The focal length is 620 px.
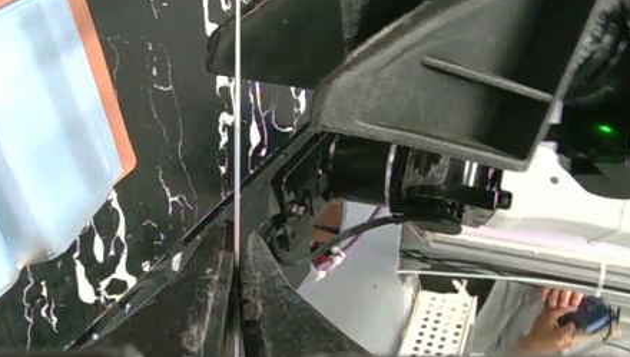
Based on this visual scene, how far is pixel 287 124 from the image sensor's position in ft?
1.575

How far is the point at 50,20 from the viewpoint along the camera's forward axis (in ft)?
0.779

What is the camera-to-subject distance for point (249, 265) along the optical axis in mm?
114

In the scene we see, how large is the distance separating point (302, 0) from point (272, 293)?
12.6 centimetres

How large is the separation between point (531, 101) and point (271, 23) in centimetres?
8.4

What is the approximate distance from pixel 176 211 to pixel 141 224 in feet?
0.108

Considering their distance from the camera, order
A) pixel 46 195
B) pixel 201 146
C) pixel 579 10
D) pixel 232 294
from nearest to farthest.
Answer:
pixel 232 294
pixel 579 10
pixel 46 195
pixel 201 146

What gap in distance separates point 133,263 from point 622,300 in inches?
26.56

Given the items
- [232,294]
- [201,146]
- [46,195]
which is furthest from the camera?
[201,146]

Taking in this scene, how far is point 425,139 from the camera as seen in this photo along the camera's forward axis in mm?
179

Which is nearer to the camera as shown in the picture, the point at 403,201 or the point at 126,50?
the point at 126,50

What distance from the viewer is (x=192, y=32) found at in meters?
0.349

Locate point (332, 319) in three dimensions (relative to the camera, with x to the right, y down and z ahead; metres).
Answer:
(0.016, 0.143, 0.641)

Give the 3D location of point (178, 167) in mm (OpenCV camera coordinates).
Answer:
(-79, -7, 351)

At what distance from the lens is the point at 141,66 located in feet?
1.016

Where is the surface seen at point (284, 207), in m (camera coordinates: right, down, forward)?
(-0.025, 0.022, 0.485)

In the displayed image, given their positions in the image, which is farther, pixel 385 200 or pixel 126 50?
pixel 385 200

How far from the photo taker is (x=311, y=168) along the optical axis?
1.697ft

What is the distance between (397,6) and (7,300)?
0.197 meters

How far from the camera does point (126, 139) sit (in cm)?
29.5

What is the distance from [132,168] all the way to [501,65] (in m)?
0.187

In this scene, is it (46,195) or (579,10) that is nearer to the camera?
(579,10)

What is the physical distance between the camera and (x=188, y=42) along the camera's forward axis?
1.135ft
